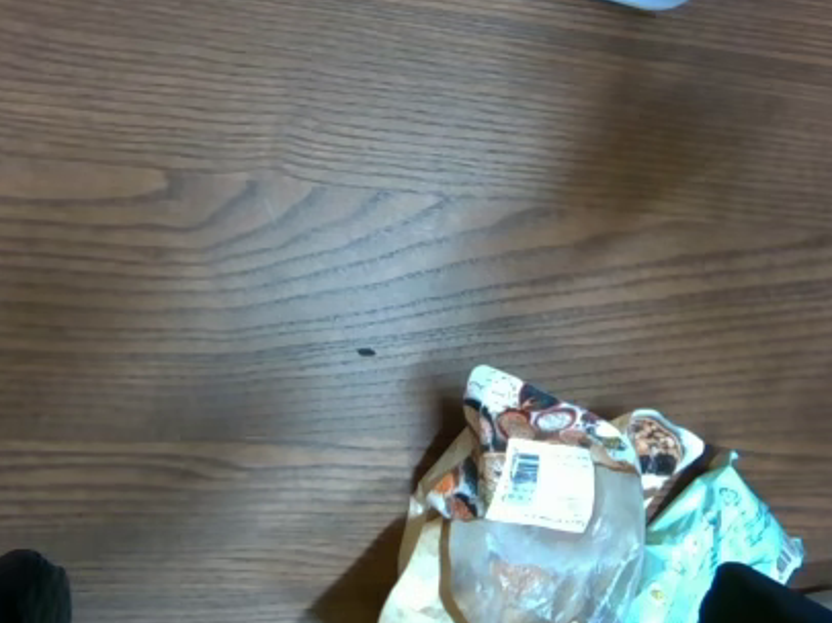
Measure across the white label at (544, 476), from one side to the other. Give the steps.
Real size ~ 3.5 cm
Edges: (537, 525), (549, 446)
Apparent size = sqrt((549 - 537)**2 + (525 - 446)**2) = 80 px
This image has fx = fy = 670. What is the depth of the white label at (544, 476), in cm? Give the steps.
Depth = focal length * real size / apparent size = 670 * 3.5 / 80 = 29.3 cm
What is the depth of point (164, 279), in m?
0.300
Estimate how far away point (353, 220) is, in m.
0.318
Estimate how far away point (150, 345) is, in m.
0.300
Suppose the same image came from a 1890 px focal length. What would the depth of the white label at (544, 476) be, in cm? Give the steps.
Depth = focal length * real size / apparent size = 1890 * 3.5 / 80 = 82.7 cm
